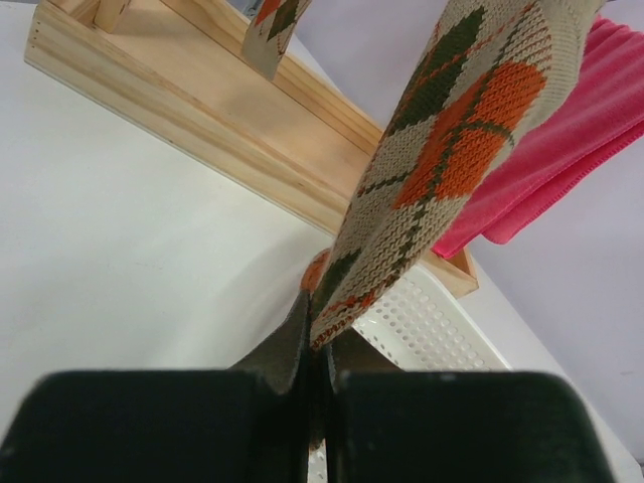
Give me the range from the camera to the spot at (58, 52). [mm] Roughly 309 mm.
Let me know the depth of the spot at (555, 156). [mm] The spot at (555, 156) sits about 429 mm away.
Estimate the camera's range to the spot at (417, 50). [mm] The spot at (417, 50) sits about 666 mm away.
